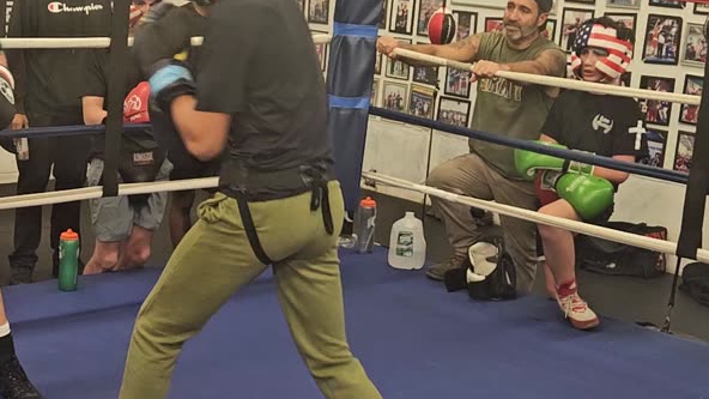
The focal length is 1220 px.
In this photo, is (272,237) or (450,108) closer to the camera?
(272,237)

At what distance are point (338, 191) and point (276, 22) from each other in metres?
0.39

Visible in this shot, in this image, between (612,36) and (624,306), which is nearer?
(612,36)

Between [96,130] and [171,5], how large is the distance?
1.38 m

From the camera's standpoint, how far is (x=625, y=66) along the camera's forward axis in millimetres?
4260

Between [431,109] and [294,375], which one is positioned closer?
[294,375]

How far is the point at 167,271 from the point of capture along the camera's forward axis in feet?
8.12

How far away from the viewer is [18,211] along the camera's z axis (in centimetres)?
467

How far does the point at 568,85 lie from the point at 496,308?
80cm

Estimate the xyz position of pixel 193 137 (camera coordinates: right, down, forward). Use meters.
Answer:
(-0.31, -0.12, 2.30)

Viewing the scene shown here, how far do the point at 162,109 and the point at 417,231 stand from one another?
250 centimetres

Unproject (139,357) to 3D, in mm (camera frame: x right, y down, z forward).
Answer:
(-441, 325, 2467)

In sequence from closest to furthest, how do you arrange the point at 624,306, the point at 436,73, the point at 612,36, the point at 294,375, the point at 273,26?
the point at 273,26, the point at 294,375, the point at 612,36, the point at 624,306, the point at 436,73

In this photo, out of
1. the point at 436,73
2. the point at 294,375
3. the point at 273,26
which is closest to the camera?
the point at 273,26

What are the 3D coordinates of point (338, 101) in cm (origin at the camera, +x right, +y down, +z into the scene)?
(-6, -36, 447)

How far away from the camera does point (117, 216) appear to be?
14.6ft

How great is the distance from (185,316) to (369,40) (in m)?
2.13

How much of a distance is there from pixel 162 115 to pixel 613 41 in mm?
2345

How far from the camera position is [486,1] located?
7.00 meters

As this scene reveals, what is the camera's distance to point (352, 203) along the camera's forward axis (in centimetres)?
469

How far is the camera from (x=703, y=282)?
5.68m

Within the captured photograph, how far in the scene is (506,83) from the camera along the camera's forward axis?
14.8 ft

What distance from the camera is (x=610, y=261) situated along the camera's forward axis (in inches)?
235
